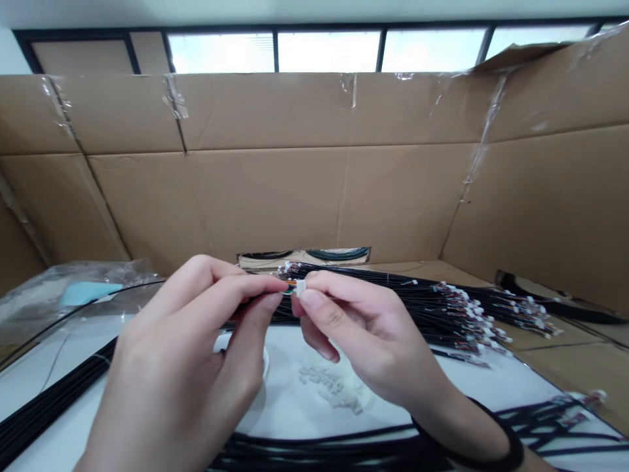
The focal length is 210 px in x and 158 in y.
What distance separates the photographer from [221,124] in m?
0.414

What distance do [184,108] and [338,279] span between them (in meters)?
0.535

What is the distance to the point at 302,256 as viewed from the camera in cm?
73.5

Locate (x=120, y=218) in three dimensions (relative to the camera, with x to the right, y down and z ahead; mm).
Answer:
(-493, -59, 452)

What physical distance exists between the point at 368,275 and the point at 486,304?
0.227m

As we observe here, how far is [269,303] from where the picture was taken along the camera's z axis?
11.7 centimetres

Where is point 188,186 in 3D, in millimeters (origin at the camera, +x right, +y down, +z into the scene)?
(-306, -160, 459)

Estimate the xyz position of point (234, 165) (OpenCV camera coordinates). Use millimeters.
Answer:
(-190, -221, 465)

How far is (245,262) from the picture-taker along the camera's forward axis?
0.642 meters

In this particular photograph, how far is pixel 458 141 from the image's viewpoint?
0.570 metres

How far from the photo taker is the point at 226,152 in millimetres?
447

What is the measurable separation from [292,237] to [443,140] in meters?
0.485

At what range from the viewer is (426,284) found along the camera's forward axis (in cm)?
52.6

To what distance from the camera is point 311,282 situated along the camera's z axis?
0.439 feet

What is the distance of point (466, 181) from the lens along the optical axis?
623 millimetres

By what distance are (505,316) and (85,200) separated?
971 millimetres

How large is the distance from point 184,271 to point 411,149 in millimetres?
626

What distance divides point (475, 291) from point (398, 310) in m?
0.484
